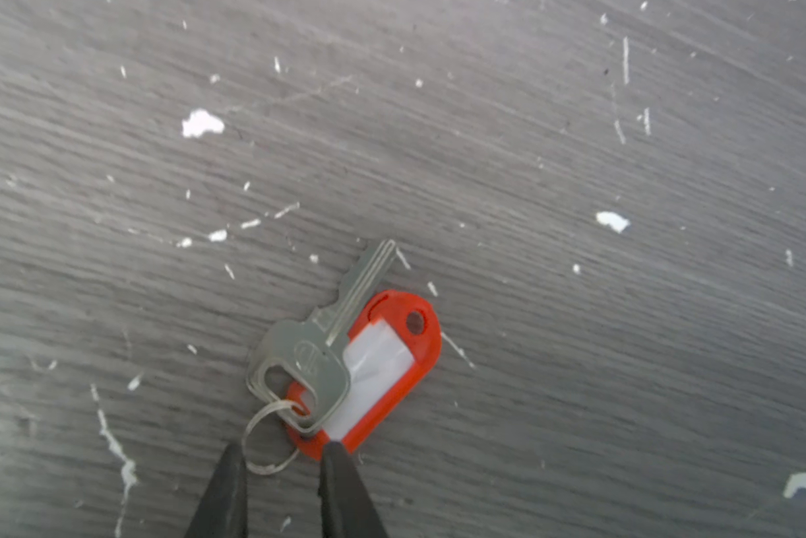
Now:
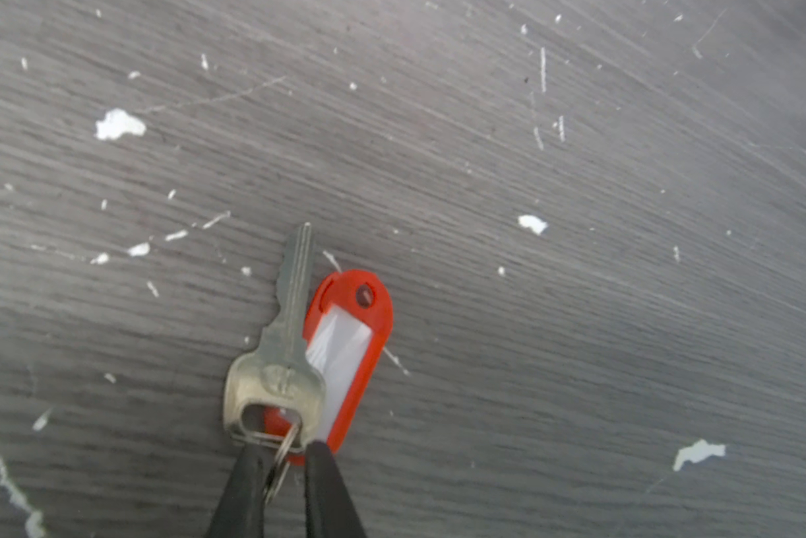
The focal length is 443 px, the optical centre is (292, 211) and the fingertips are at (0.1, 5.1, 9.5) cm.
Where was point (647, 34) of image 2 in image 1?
[753, 17]
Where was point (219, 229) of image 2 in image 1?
[289, 219]
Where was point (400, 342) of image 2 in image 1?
[465, 335]
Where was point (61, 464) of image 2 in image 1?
[150, 421]
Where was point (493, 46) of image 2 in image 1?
[569, 38]
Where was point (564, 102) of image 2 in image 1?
[650, 94]
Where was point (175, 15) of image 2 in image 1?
[251, 23]
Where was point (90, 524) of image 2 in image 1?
[174, 477]
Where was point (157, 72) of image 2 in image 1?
[235, 75]
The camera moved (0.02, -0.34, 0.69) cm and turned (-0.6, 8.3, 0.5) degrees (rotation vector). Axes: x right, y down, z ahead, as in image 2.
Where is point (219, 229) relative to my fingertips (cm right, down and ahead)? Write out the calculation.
In image 1: (289, 219)
Lens distortion: small
Without the rotation = (289, 219) rotated by (0.6, -8.3, -0.5) degrees = (224, 215)
Parallax in y = 215 − 229 = -14 px
Pixels from centre = 215 − 211 = 4 px
Depth = (focal length × move down − pixels from centre × move ahead) / parallax = (443 × (-0.34) − 4 × 0.69) / (-14) = (-150.62 − 2.76) / (-14) = -153.38 / (-14) = 11.0 cm
Right of the camera = (x − centre x) × depth / focal length = (219 − 292) × 11.0 / 443 = -1.8 cm
Down from the camera = (y − centre y) × depth / focal length = (229 − 211) × 11.0 / 443 = 0.4 cm
Offset = (right, down, depth) − fingertips = (-1.8, 0.4, 11.0) − (0.1, 5.1, 9.5) = (-1.9, -4.7, 1.5) cm
Would the fingertips close on that exact spot? no
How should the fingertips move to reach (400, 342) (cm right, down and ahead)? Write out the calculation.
In image 1: (465, 335)
Lens distortion: small
Without the rotation = (465, 335) rotated by (0.6, -8.3, -0.5) degrees = (395, 324)
Parallax in y = 324 − 342 = -18 px
Pixels from centre = 324 − 211 = 113 px
Depth = (focal length × move down − pixels from centre × move ahead) / parallax = (443 × (-0.34) − 113 × 0.69) / (-18) = (-150.62 − 77.97) / (-18) = -228.59 / (-18) = 12.7 cm
Right of the camera ≈ 3.1 cm
Down from the camera ≈ 3.5 cm
Offset = (right, down, depth) − fingertips = (3.1, 3.5, 12.7) − (0.1, 5.1, 9.5) = (3.0, -1.6, 3.2) cm
Would the fingertips close on that exact spot? no
